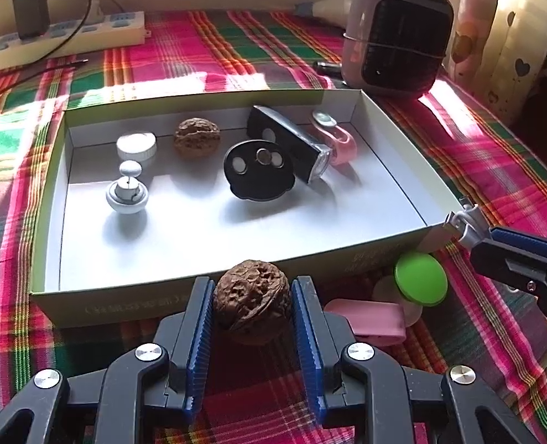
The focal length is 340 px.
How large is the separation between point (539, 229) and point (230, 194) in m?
0.292

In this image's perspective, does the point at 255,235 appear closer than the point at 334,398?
No

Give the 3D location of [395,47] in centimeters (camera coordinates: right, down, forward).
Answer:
(12.7, -17.4, 29.8)

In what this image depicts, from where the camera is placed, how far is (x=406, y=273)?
16.5 cm

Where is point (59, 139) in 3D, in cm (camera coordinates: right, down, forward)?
(-13.9, -5.3, 18.6)

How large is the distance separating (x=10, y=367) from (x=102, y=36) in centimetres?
37.3

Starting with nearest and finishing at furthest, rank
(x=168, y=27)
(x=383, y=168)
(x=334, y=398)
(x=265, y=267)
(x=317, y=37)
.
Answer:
1. (x=334, y=398)
2. (x=265, y=267)
3. (x=383, y=168)
4. (x=168, y=27)
5. (x=317, y=37)

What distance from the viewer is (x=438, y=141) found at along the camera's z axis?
0.317 meters

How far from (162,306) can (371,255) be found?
10.9cm

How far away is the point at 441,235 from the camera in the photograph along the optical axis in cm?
19.7

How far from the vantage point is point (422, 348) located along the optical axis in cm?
17.1

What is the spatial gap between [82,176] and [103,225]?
49mm

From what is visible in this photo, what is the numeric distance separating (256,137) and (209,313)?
17.0 cm

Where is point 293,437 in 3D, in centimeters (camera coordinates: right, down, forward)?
(1.1, 9.9, 13.4)

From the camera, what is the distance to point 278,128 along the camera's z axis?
0.231 m

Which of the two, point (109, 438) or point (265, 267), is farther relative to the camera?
point (265, 267)

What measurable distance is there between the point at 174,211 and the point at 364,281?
12.2cm

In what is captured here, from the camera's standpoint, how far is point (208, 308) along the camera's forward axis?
0.341 feet

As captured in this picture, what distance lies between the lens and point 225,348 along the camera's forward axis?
0.157 m

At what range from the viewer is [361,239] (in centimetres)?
21.3

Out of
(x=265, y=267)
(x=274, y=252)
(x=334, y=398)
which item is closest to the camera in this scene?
(x=334, y=398)

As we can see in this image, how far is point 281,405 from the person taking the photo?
0.143 metres

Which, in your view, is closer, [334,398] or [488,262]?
[334,398]
